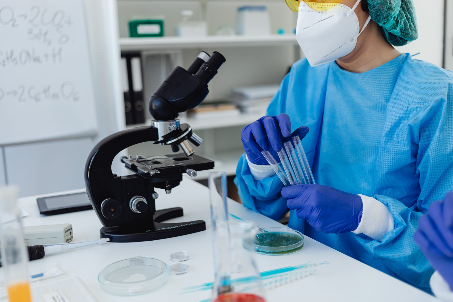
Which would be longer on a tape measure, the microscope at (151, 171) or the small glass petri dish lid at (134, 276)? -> the microscope
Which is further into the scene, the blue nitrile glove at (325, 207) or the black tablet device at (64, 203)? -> the black tablet device
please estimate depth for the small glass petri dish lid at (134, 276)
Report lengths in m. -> 0.954 m
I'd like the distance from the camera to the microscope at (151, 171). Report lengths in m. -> 1.111 m
